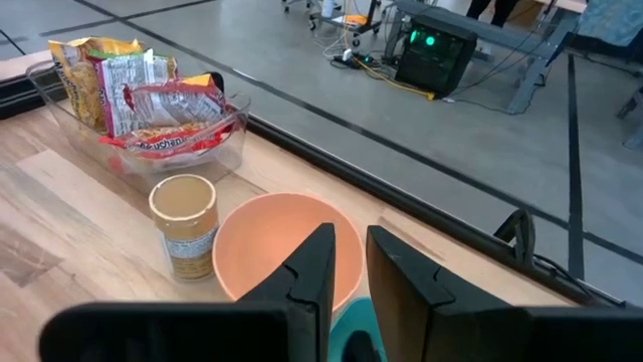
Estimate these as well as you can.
How far forward until the jaws are level with the orange bowl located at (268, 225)? Round it. Use a full sentence. -> In the pointing direction, the distance still to close between the jaws and the orange bowl is 10 inches.
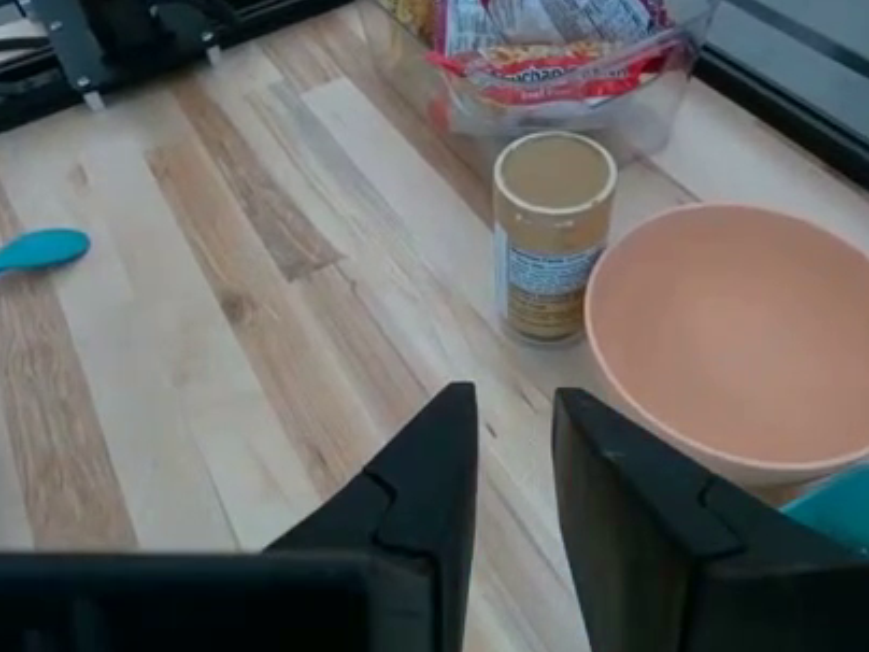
How far forward until the jaws are level with the bowl located at (756, 334)? Round it. Use a full sentence. -> In the pointing direction, the distance still to close between the jaws and the bowl located at (756, 334) is 10 inches.
